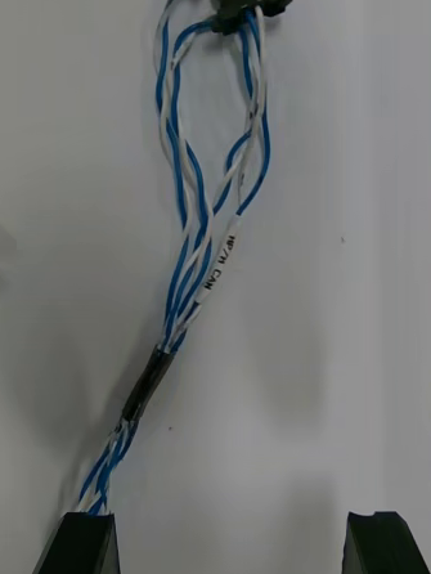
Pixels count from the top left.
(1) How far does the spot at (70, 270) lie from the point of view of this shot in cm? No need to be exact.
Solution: 11 centimeters
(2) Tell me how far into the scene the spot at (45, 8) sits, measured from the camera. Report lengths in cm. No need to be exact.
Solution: 10 centimeters
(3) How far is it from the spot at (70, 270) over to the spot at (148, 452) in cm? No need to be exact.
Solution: 5 centimeters
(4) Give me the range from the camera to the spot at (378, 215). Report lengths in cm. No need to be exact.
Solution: 11 centimeters
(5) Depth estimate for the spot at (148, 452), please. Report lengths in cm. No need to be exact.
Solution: 12 centimeters
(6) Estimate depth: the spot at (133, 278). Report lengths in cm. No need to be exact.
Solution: 11 centimeters
